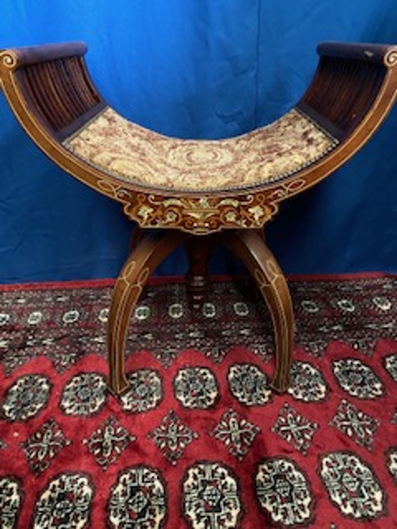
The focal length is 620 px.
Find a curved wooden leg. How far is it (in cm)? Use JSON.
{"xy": [131, 295], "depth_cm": 101.6}
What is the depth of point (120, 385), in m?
1.07
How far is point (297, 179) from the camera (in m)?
0.93
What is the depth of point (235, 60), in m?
1.21
